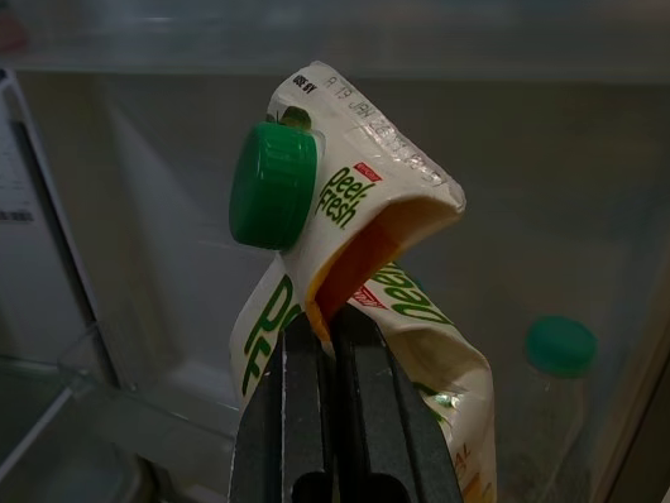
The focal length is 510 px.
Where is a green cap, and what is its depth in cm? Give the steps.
Location: (271, 187)
Endpoints: (260, 248), (285, 125)
Apparent size = √((285 - 260)² + (248 - 125)²) = 126 px
Physical size ≈ 2.5 cm
Distance = focal length × physical size / apparent size = 510 × 2.5 / 126 = 10.1 cm
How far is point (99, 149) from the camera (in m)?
0.401
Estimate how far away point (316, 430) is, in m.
0.071
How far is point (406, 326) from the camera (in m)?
0.100
